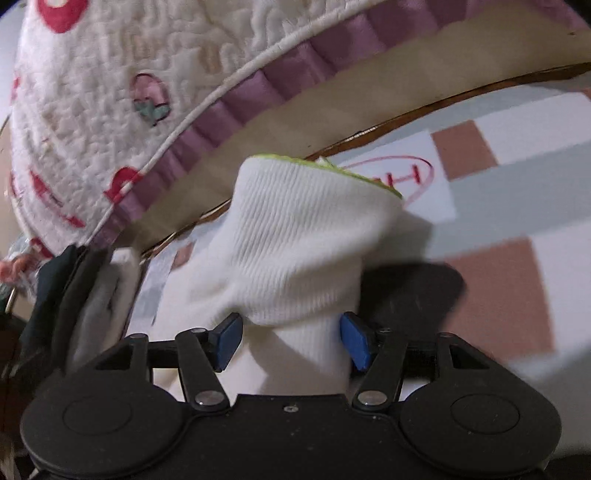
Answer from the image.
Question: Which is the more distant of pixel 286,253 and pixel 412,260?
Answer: pixel 412,260

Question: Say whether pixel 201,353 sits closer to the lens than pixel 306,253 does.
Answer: yep

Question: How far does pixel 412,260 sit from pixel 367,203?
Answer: 2.4in

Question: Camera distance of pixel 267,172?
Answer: 5.3in

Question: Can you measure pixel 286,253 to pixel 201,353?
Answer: 2.7in

